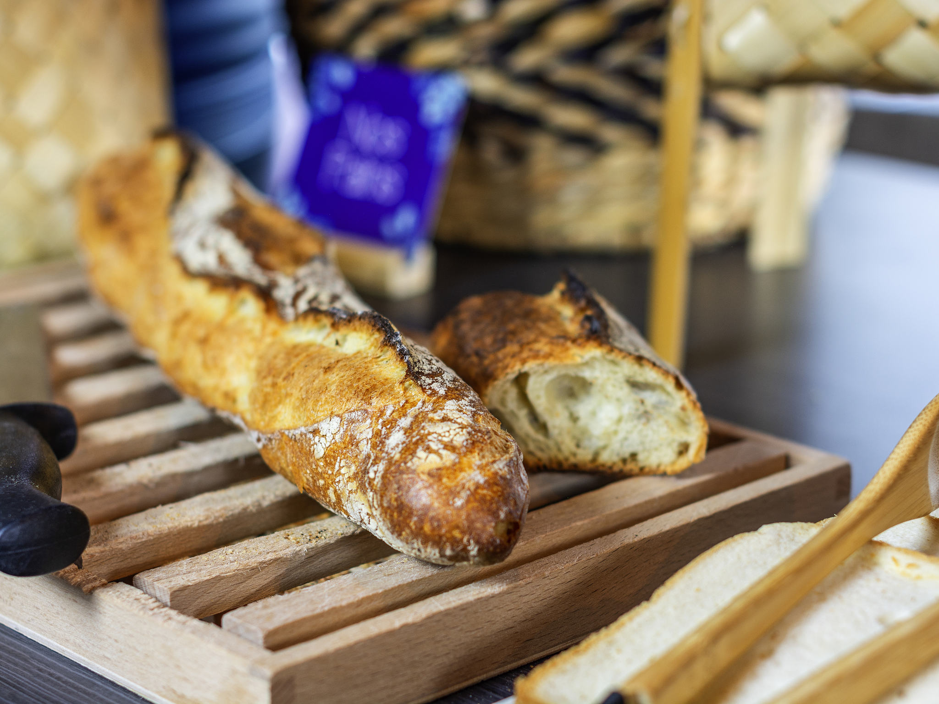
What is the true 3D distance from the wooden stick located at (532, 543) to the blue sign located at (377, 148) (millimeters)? 402 millimeters
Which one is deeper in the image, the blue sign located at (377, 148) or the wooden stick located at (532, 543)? the blue sign
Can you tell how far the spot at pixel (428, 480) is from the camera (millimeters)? 448 millimeters
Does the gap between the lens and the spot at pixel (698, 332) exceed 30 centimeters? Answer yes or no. yes
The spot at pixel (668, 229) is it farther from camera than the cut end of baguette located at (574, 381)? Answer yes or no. yes
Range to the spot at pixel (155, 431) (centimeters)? 58 centimeters
